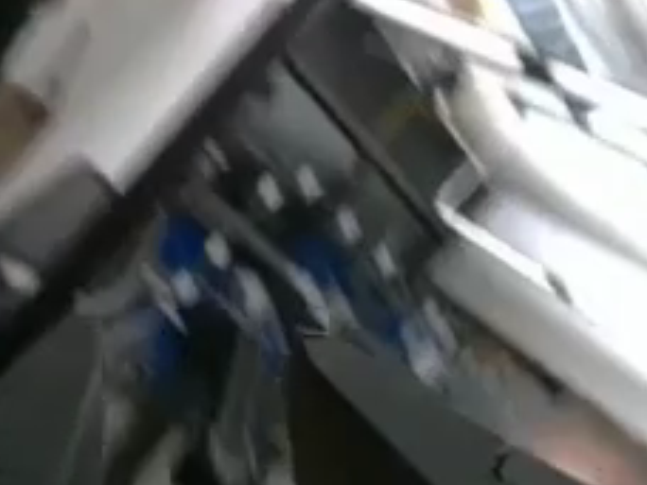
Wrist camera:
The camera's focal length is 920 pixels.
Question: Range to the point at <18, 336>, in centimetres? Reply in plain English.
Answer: Along the camera's viewing axis, the point at <18, 336> is 82.8 centimetres out.

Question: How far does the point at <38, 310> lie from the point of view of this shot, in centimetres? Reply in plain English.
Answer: The camera sees the point at <38, 310> at a depth of 83.0 centimetres.

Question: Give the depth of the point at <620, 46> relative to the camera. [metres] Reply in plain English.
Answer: In camera coordinates, the point at <620, 46> has a depth of 4.087 metres.

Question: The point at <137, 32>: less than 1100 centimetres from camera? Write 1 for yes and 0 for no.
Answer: 1

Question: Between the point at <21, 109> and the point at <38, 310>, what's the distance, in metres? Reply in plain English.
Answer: From the point at <21, 109> to the point at <38, 310> it is 4.664 metres.

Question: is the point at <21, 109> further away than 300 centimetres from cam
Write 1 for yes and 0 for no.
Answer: 1

